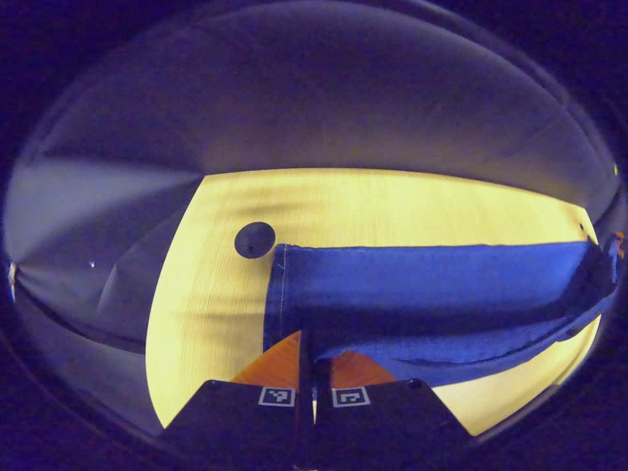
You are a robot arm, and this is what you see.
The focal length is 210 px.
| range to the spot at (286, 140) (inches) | 8.7 |
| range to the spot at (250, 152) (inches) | 9.7 |
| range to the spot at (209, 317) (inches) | 7.9 |
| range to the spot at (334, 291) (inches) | 8.1 |
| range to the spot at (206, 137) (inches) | 8.1 |
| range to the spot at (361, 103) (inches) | 6.0 |
